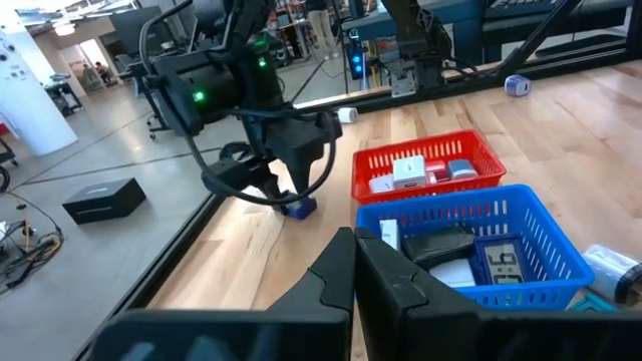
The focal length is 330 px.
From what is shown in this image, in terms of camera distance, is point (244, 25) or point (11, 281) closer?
point (244, 25)

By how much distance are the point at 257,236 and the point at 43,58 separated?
5.86 metres

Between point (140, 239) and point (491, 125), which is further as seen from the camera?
point (140, 239)

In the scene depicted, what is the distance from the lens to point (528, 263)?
260mm

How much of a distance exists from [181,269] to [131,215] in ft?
8.07

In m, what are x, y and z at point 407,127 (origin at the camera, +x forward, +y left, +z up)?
(0.590, -0.152, 0.101)

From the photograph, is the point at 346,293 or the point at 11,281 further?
the point at 11,281

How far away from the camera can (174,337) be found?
0.115 ft

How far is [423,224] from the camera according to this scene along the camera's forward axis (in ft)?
1.03

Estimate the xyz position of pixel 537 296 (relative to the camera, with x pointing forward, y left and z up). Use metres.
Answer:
(0.204, -0.135, -0.071)

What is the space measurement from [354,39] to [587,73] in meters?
0.66

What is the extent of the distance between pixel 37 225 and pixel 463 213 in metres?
3.56

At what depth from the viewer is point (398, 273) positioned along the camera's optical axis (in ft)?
0.24

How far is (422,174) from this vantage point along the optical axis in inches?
13.53

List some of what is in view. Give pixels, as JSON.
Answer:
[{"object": "clock", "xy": [299, 209]}]

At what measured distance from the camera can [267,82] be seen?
1.154 feet

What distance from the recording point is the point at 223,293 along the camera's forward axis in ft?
1.15

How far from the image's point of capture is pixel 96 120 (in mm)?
4984
